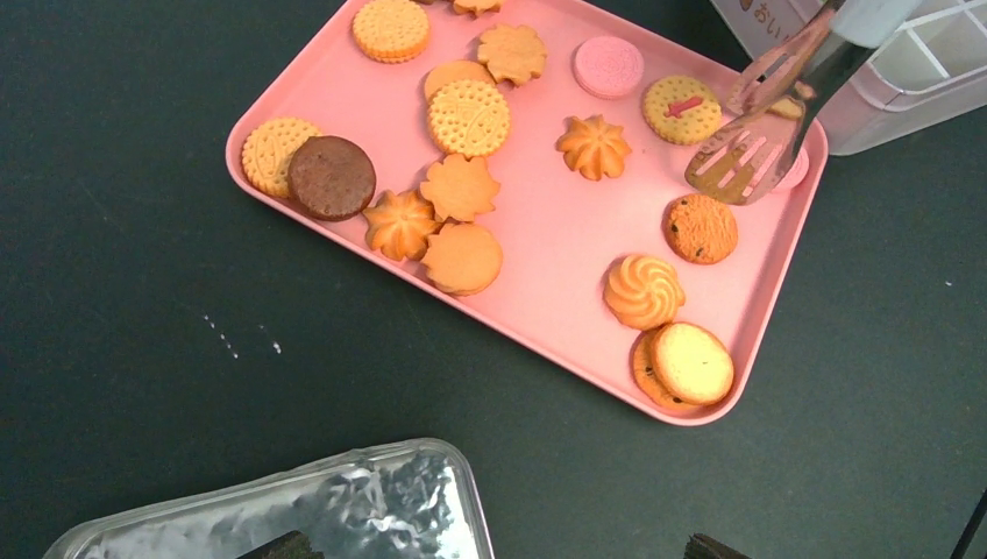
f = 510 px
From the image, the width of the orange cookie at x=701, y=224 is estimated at 0.041 metres.
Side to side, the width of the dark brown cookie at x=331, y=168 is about 0.043 metres.
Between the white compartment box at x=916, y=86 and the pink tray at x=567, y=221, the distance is 0.211 metres.
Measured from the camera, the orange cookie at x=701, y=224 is 0.281 metres away.
